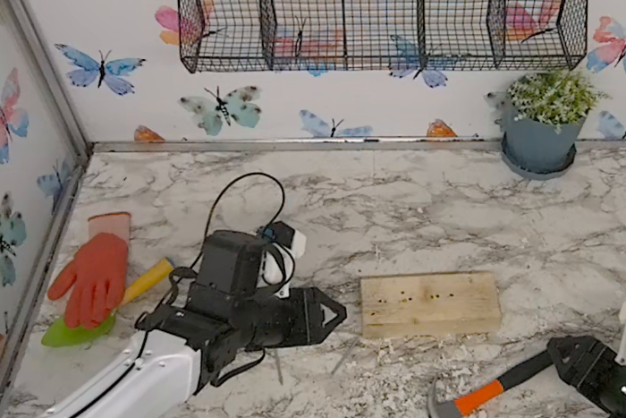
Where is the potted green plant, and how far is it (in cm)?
(548, 110), 109.1 cm
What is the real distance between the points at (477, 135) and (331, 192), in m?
0.315
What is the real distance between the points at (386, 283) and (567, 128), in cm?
39.2
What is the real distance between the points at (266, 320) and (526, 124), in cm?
58.1
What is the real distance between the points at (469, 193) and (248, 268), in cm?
56.5
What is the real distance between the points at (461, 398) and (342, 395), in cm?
16.5
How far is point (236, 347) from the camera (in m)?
0.680
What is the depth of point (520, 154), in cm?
117.5
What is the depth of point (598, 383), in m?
0.822
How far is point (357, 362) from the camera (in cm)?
96.3
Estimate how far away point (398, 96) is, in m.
1.202
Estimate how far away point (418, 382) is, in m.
0.942
